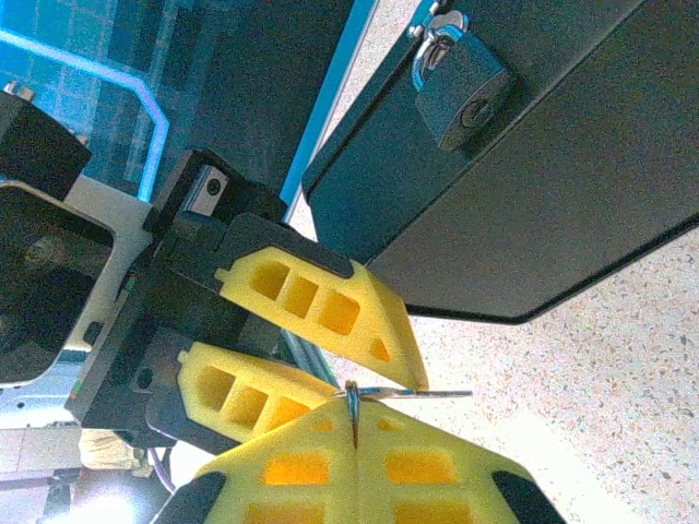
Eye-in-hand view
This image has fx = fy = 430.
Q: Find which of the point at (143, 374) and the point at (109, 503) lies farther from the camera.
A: point at (109, 503)
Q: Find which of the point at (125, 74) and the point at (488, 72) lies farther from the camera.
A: point at (125, 74)
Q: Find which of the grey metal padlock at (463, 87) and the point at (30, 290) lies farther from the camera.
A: grey metal padlock at (463, 87)
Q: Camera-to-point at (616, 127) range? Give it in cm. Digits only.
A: 15.1
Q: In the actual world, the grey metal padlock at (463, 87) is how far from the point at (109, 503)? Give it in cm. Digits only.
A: 342.2
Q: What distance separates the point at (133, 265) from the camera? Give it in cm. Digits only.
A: 14.7
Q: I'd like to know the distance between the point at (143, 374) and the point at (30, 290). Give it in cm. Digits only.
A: 4.6
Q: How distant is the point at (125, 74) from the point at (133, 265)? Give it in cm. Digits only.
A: 57.3
